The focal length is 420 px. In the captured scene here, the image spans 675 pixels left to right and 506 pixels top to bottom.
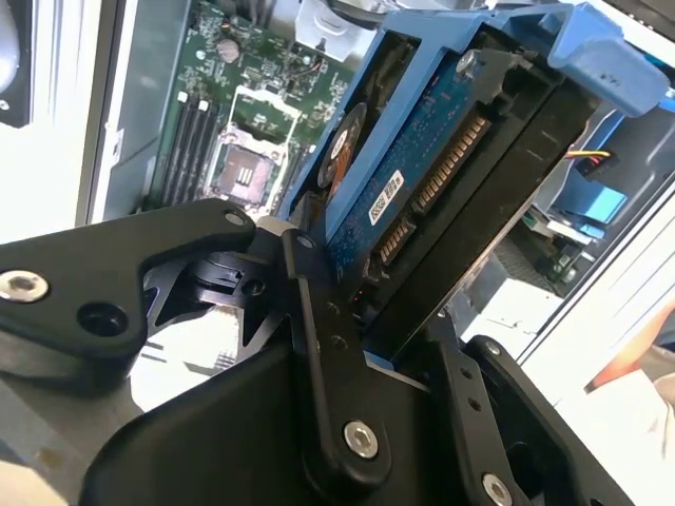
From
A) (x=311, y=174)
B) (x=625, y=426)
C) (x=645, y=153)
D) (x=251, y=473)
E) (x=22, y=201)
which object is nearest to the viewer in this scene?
(x=251, y=473)

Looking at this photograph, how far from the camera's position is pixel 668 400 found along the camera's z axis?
835 millimetres

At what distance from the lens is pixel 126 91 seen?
29.5cm

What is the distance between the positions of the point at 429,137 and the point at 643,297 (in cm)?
65.8

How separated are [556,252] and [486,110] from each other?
0.353 meters

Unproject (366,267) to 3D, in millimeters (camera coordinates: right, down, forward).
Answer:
(8, 4, 108)

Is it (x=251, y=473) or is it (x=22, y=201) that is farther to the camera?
(x=22, y=201)

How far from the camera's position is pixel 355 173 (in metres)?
0.131

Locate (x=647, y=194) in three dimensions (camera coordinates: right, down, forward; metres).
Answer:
(0.251, -0.045, 0.333)

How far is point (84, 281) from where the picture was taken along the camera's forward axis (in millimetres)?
70

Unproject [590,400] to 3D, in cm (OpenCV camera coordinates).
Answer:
(54.4, 31.9, 88.3)

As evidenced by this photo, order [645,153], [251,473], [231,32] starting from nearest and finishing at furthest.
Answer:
[251,473]
[645,153]
[231,32]

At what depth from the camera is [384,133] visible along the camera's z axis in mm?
122

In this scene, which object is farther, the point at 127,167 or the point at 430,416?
the point at 127,167

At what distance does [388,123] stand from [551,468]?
0.095 metres

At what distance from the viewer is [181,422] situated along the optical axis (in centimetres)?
6.3

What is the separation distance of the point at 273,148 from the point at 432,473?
40.8 centimetres

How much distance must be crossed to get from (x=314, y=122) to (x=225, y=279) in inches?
14.21

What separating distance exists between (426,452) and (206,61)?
427 mm

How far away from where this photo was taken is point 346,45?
12.82 inches

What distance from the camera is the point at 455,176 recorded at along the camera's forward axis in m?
0.095

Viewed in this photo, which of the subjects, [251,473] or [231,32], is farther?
[231,32]

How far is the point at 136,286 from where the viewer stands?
0.244 ft
